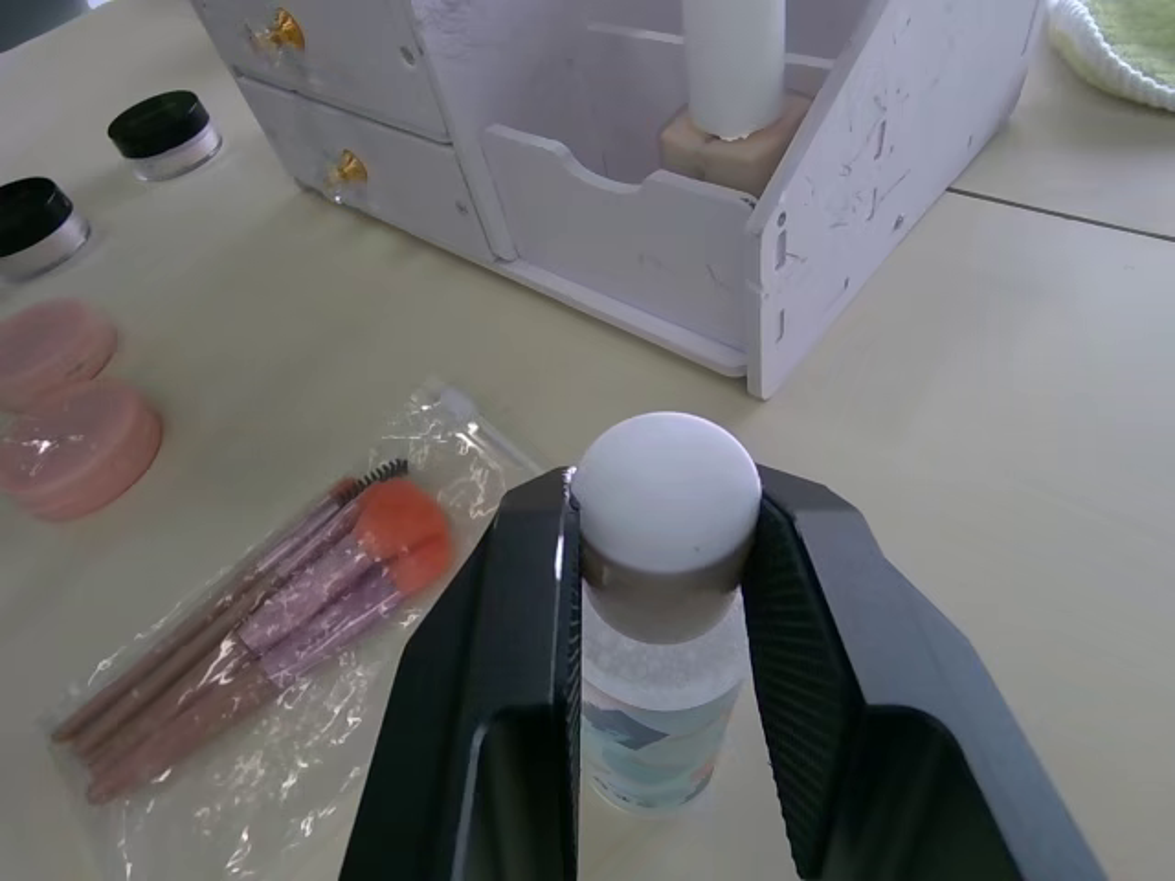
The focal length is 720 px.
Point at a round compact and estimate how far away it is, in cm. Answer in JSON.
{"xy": [169, 136], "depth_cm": 39.5}
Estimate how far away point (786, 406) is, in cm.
21.9
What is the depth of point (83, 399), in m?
0.264
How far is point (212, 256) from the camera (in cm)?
34.1
